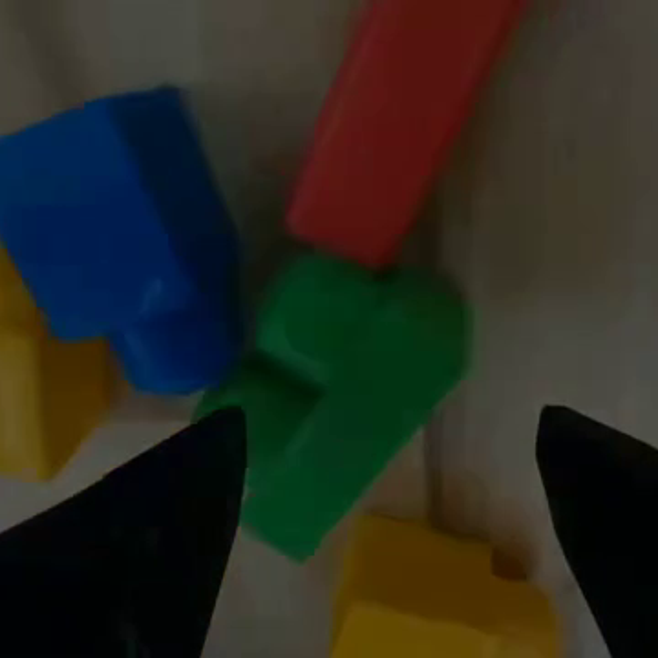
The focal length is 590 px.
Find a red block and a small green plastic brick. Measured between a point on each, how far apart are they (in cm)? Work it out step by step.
Red block: pixel (426, 44), depth ≈ 10.7 cm
Small green plastic brick: pixel (353, 371), depth ≈ 12.2 cm
Difference across the image ≈ 6.1 cm
Depth difference = 12.2 − 10.7 = 1.5 cm
Total distance = √(difference across the image² + depth difference²) = √(6.1² + 1.5²) = 6.3 cm
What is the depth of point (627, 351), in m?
0.14
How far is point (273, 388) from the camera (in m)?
0.13
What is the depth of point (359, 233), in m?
0.12
